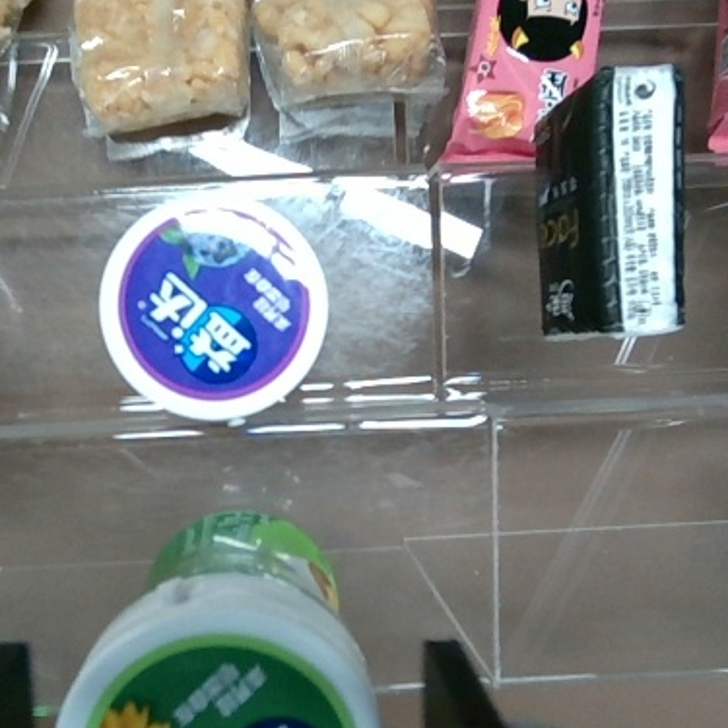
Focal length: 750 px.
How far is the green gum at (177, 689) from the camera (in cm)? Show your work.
Actual size ≈ 4.9 cm
Endpoints: (70, 689), (371, 689)
Apparent size = 371 - 70 = 301 px
Depth = focal length * actual size / apparent size = 750 * 4.9 / 301 = 12.2 cm
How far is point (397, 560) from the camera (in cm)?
35.1
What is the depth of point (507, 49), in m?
0.278
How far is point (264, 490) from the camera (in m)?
0.349
